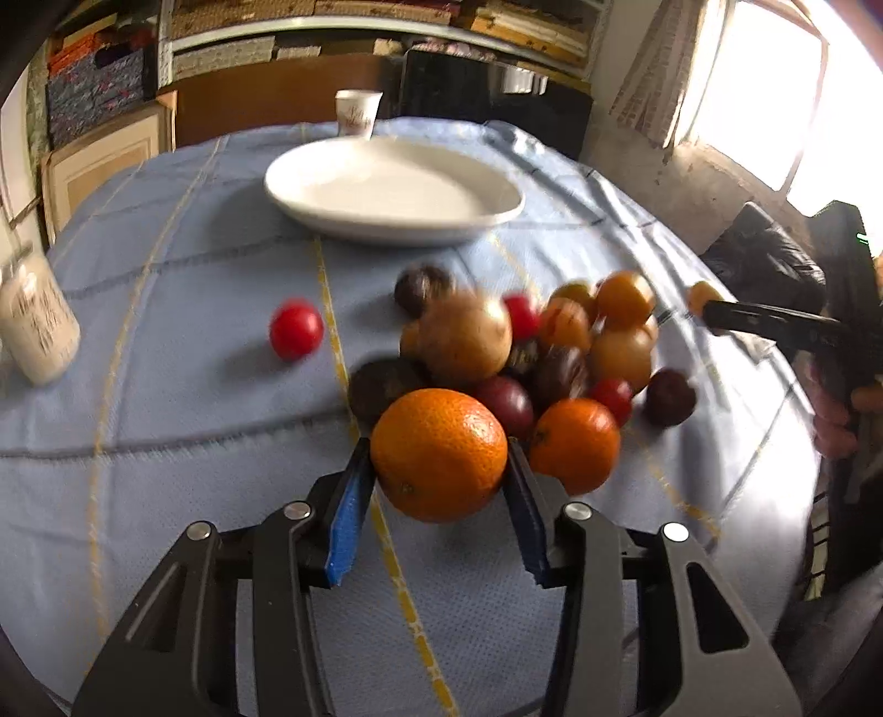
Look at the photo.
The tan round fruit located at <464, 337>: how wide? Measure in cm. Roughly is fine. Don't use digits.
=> four centimetres
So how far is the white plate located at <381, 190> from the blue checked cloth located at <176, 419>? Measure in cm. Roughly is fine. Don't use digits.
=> twenty-nine centimetres
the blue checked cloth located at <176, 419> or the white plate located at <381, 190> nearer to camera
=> the blue checked cloth
